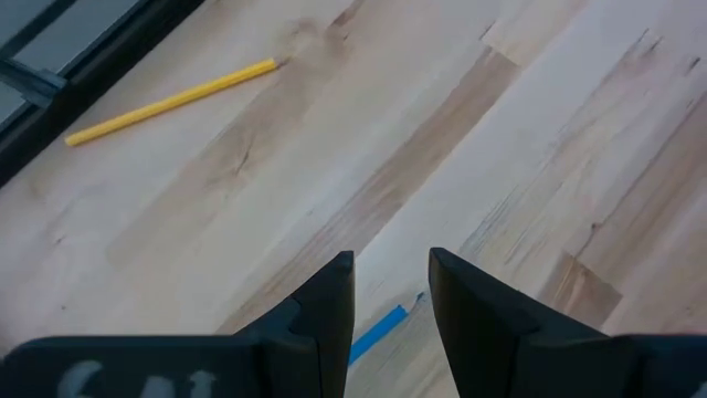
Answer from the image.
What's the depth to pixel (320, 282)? roughly 81 millimetres
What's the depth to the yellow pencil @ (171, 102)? roughly 255 millimetres
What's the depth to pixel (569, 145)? roughly 231 millimetres
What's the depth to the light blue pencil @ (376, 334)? roughly 210 millimetres
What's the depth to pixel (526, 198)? roughly 225 millimetres
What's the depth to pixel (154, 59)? roughly 270 millimetres
